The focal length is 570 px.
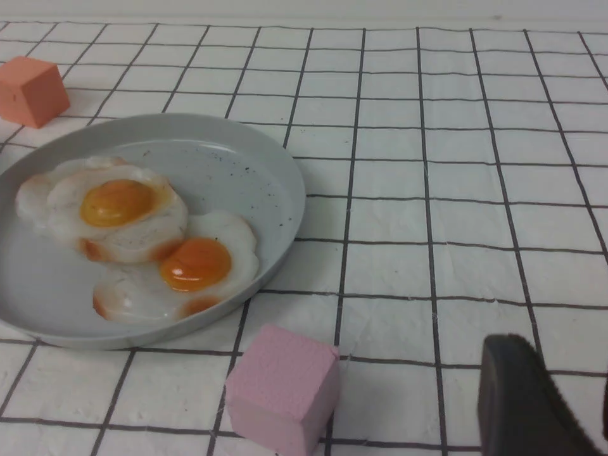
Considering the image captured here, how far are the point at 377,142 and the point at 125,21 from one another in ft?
0.99

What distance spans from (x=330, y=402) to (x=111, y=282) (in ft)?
0.44

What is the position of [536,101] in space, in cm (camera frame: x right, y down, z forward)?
(17.2, -9.4, 41.9)

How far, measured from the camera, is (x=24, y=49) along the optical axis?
521 millimetres

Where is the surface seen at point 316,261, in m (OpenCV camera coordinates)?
(0.007, 0.019, 0.314)

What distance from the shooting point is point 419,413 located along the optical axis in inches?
9.60

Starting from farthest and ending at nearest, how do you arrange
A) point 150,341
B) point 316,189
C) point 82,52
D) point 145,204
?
point 82,52 → point 316,189 → point 145,204 → point 150,341

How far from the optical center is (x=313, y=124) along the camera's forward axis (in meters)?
0.41

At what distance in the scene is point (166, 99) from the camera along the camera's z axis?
44.9cm

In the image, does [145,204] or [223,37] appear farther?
[223,37]

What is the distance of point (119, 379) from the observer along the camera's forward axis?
10.51 inches

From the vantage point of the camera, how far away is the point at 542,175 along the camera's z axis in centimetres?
35.7

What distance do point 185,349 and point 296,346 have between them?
69 mm

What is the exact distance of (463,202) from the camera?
342 millimetres

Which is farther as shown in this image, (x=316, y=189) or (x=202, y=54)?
(x=202, y=54)

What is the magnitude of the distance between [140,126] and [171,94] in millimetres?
69

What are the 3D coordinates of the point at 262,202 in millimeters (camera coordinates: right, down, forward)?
(-25, -16, 351)

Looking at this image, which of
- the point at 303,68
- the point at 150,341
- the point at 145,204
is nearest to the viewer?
the point at 150,341

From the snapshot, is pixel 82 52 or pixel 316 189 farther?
pixel 82 52

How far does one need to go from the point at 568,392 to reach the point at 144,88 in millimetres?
371

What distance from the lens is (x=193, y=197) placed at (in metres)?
0.36

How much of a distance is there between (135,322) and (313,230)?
0.11 meters

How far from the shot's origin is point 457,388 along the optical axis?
25.2 cm
